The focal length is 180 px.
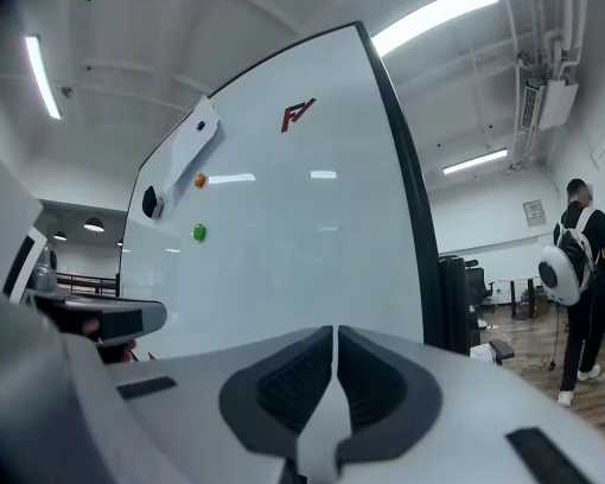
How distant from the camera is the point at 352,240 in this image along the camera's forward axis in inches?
7.00

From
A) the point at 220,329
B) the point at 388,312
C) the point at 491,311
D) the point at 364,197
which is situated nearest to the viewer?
the point at 388,312

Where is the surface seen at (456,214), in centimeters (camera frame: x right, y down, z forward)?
(378.6, -69.4, 342.2)

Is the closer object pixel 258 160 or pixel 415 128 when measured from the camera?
pixel 258 160

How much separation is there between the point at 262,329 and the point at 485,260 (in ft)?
16.74

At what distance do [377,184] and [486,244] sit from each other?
5031mm

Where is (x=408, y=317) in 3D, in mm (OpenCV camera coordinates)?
(95, 71, 139)

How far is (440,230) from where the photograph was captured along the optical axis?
11.964ft

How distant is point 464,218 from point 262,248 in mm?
5056

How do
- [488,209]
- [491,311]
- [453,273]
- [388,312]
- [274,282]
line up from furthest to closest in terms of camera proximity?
[488,209] > [491,311] > [274,282] > [388,312] > [453,273]

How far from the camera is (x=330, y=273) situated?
0.604 ft

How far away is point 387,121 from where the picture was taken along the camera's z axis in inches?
7.05

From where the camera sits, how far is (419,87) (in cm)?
171.9

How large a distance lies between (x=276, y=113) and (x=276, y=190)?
0.17m

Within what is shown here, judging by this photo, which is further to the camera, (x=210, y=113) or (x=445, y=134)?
(x=445, y=134)

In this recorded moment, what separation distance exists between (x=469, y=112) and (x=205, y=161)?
3929 mm

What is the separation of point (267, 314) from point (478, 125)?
4.36 m

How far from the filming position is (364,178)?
182 mm

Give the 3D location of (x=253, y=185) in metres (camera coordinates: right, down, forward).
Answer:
(-0.077, -0.085, 0.268)

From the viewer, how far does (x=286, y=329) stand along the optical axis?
0.655 feet

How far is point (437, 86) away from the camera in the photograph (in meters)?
1.60

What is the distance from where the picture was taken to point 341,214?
189mm

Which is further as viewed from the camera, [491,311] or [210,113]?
[491,311]
